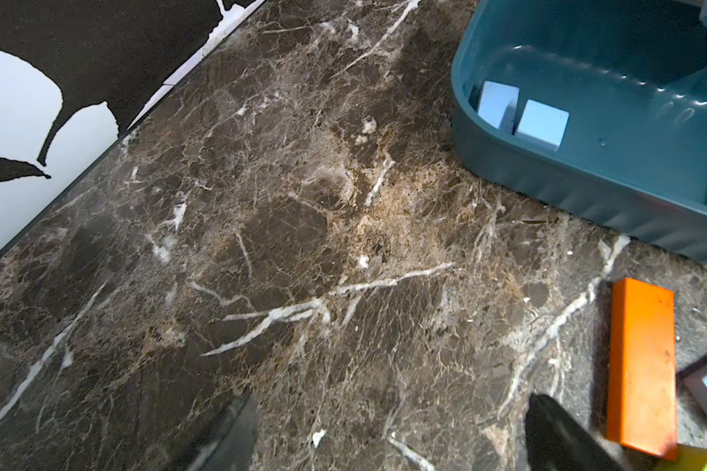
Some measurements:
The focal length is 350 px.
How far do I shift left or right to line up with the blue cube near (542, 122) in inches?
right: 4.4 inches
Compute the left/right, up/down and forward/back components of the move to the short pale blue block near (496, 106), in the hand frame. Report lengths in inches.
right: 3.4 inches, up: 1.2 inches, forward: 8.5 inches
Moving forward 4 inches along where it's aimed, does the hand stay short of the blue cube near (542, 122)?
yes
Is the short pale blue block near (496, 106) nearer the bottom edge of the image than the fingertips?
no
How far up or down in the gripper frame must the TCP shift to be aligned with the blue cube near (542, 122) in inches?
up: 1.1 inches
